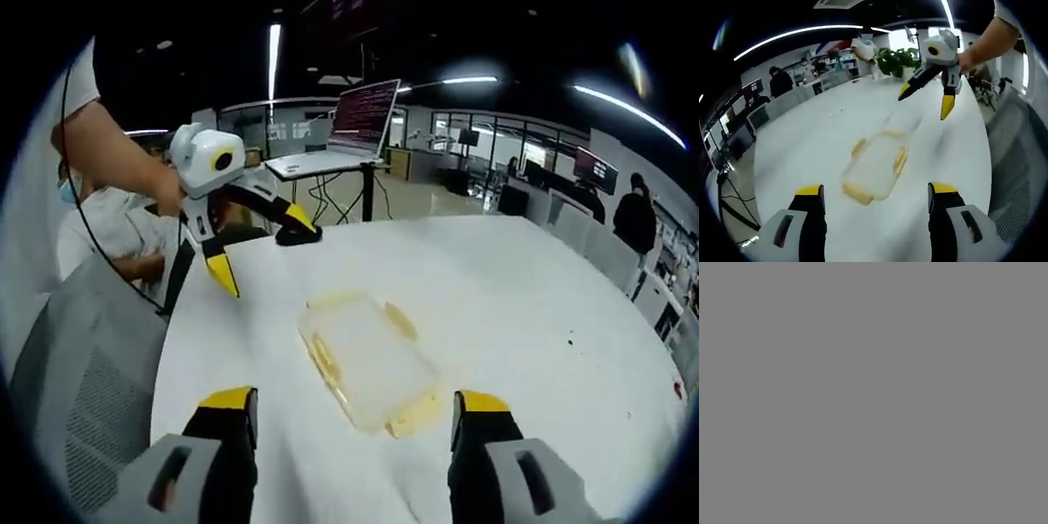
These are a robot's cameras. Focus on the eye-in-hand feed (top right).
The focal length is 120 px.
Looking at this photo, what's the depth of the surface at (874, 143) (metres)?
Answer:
0.299 m
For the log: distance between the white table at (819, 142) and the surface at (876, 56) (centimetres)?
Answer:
76.1 cm
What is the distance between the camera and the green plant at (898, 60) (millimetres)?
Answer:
677 mm
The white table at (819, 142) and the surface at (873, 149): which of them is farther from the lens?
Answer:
the white table at (819, 142)
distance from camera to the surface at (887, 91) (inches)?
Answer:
25.6 in
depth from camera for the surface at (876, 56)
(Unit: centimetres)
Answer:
75.8 cm
